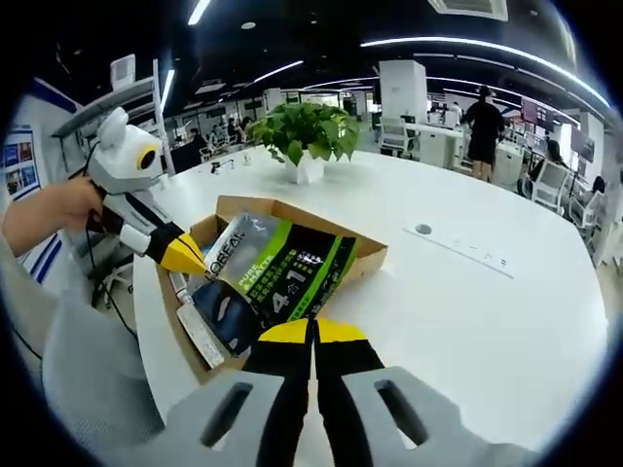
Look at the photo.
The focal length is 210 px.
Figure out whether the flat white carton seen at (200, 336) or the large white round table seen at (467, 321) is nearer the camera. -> the flat white carton
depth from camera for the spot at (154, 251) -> 14.9cm
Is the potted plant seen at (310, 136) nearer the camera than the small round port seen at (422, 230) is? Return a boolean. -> false
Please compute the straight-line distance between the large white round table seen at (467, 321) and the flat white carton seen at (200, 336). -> 35.7cm
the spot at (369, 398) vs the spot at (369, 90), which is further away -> the spot at (369, 90)
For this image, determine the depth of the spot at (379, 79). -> 432.9cm
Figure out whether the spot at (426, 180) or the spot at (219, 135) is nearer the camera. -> the spot at (426, 180)
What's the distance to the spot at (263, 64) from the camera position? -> 381.1cm
